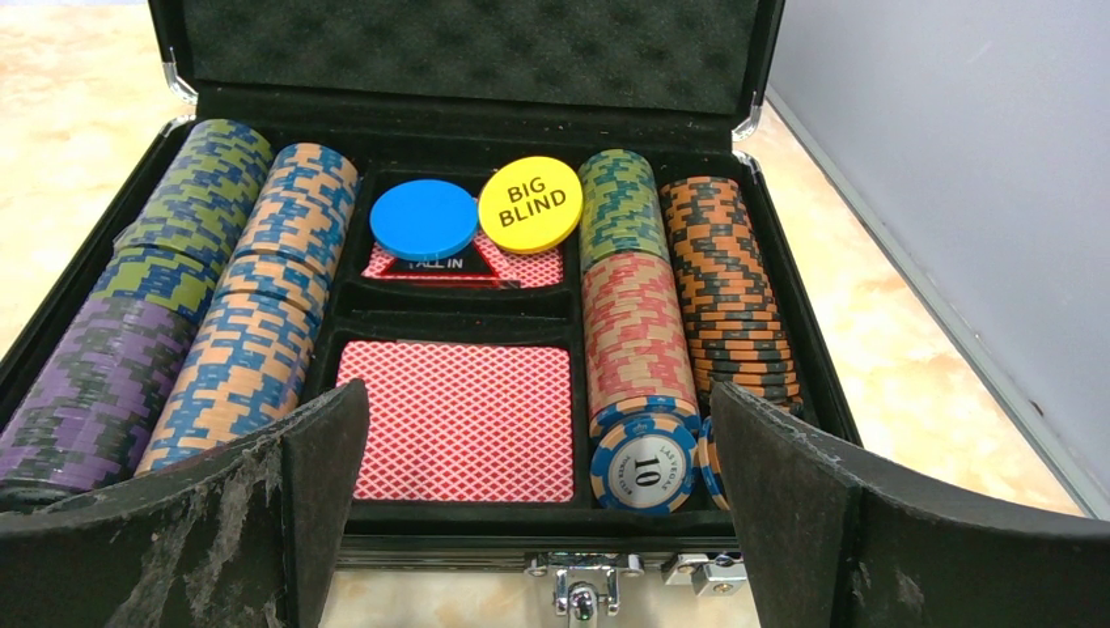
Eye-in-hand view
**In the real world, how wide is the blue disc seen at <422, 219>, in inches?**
1.9 inches wide.

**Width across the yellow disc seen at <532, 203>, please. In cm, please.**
That'd be about 5.1 centimetres.

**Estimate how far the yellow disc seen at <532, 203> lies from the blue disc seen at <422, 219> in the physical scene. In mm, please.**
Just about 52 millimetres.

